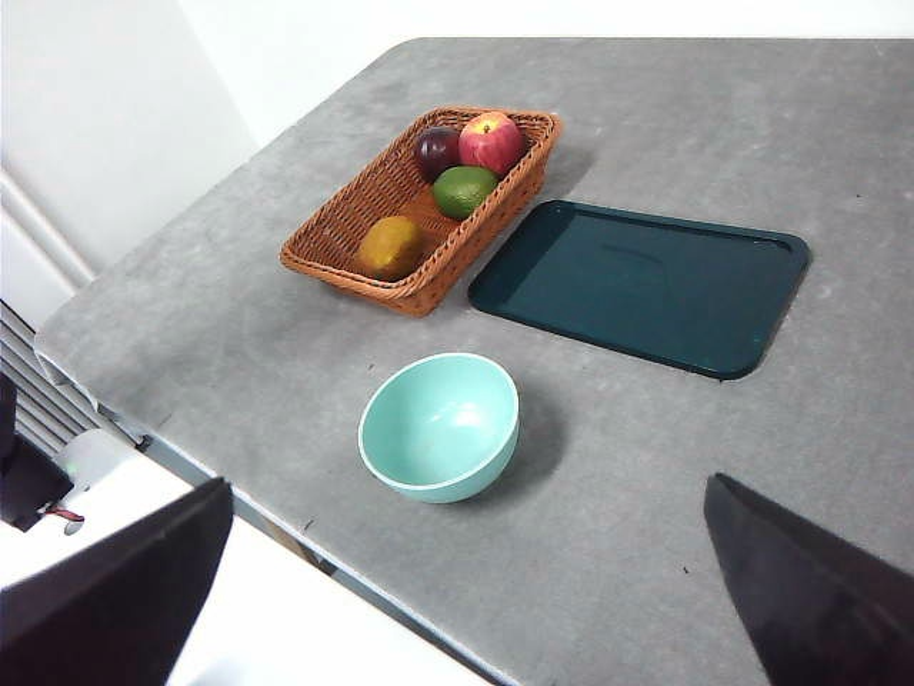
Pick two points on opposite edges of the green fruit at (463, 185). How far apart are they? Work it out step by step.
Actual size ≈ 6.2 cm
Edge pixels: (440, 211), (480, 167)
Size in pixels = sqrt((480 - 440)^2 + (211 - 167)^2) = 59 px
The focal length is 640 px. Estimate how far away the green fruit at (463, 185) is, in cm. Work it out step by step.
Distance = focal length * actual size / size in pixels = 640 * 6.2 / 59 = 67.3 cm
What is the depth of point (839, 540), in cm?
9.5
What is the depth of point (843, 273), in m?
0.514
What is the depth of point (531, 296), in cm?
59.1
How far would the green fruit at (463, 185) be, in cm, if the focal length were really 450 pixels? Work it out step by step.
Distance = focal length * actual size / size in pixels = 450 * 6.2 / 59 = 47.3 cm
